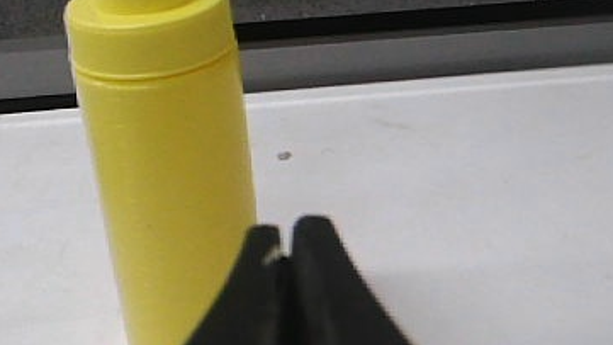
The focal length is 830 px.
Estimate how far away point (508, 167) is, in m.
0.487
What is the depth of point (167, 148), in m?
0.304
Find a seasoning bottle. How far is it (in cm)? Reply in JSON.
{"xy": [162, 160], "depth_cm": 30.6}
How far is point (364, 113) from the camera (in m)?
0.561
